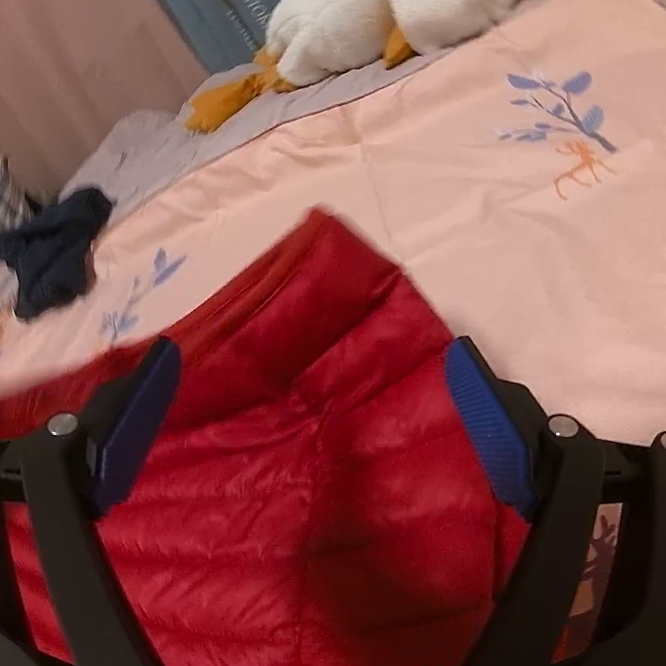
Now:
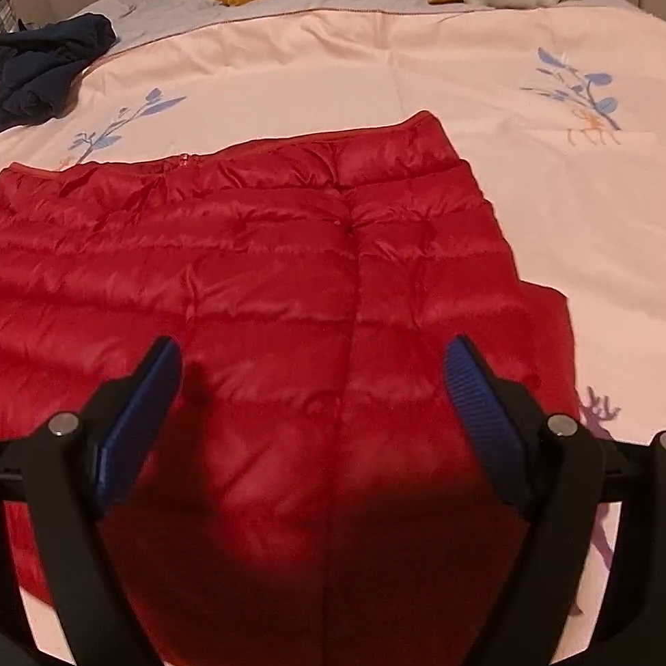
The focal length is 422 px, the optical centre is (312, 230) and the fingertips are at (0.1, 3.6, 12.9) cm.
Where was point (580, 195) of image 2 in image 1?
[579, 269]
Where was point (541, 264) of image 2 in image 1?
[544, 382]
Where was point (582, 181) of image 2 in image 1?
[578, 244]
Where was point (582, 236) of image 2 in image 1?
[587, 326]
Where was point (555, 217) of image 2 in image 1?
[554, 313]
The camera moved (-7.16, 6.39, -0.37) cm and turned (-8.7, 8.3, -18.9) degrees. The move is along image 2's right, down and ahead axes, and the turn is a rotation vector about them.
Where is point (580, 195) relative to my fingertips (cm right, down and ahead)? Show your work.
Same point in image 1: (579, 269)
Lens distortion: too large to triangulate
Depth ~ 26.8 cm
Right of the camera ~ 20.0 cm
Down from the camera ~ -2.6 cm
From the fingertips = (right, down, depth) - fingertips = (20.0, -2.6, 26.8) - (0.1, 3.6, 12.9) = (19.9, -6.2, 13.9) cm
Would closing now pinch that exact spot? no
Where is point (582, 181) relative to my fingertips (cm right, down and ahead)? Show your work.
Same point in image 1: (578, 244)
Lens distortion: too large to triangulate
Depth ~ 27.9 cm
Right of the camera ~ 21.1 cm
Down from the camera ~ -3.8 cm
From the fingertips = (right, down, depth) - fingertips = (21.1, -3.8, 27.9) - (0.1, 3.6, 12.9) = (21.0, -7.4, 15.0) cm
Would closing now pinch that exact spot? no
